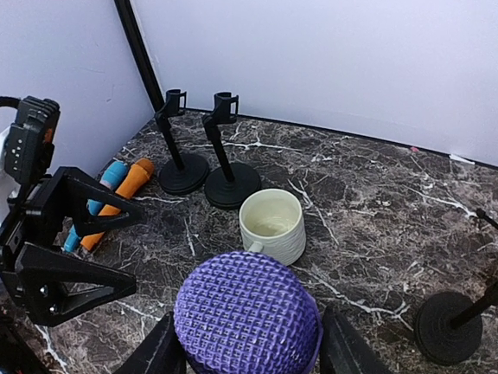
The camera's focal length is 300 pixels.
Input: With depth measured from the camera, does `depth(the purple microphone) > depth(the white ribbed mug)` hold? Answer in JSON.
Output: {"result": "no"}
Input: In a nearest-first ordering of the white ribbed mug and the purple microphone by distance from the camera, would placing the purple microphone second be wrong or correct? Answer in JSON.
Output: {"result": "wrong"}
